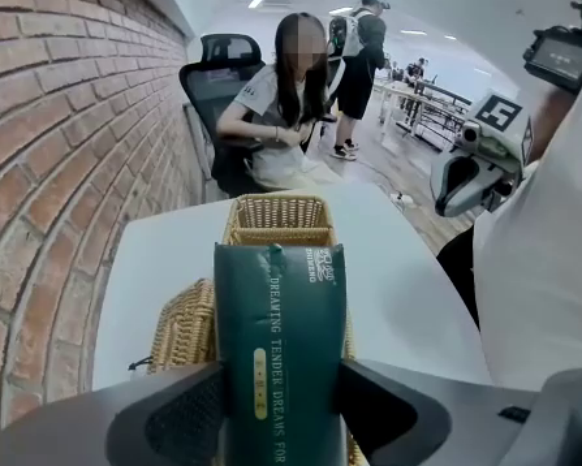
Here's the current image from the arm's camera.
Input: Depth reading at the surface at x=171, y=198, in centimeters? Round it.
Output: 78
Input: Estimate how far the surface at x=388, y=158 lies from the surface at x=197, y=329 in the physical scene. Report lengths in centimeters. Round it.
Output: 292
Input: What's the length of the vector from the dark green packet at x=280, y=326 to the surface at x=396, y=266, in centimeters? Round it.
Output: 29
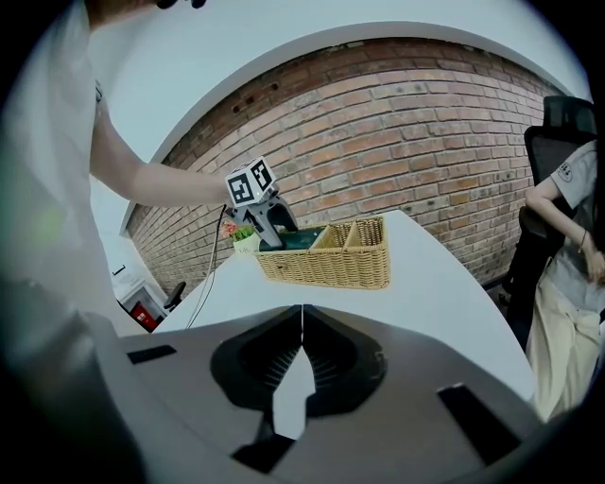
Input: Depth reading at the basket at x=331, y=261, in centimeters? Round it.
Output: 25
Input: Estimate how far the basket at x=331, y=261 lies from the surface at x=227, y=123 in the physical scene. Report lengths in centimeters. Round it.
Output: 73
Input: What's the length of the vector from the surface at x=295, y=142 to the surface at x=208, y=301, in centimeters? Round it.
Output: 64
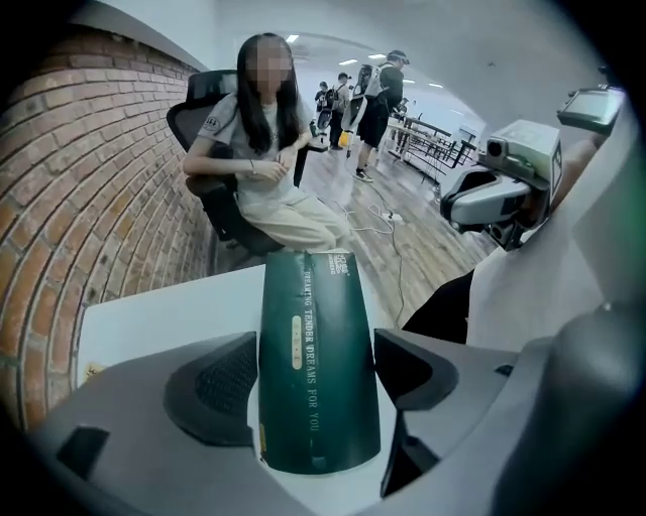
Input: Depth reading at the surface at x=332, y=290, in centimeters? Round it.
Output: 10
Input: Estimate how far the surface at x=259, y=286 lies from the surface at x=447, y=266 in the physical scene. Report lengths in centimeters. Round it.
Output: 169
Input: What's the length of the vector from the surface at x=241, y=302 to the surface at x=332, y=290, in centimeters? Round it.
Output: 14
